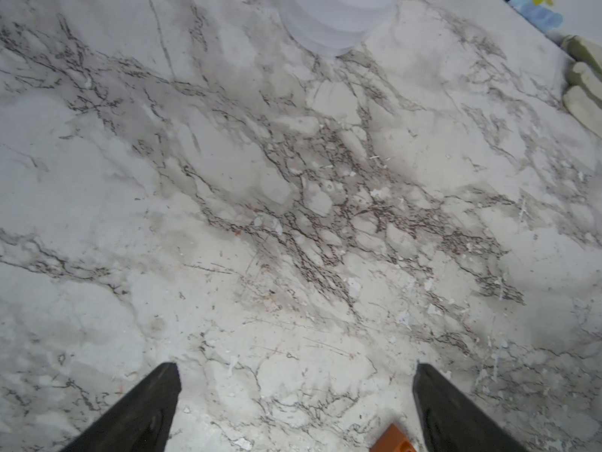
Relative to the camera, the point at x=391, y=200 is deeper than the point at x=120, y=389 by 0.078 metres.
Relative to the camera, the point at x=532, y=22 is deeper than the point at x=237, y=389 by 0.170 metres.
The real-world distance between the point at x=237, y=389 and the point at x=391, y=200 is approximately 0.214 metres.
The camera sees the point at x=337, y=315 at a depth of 0.230 metres.
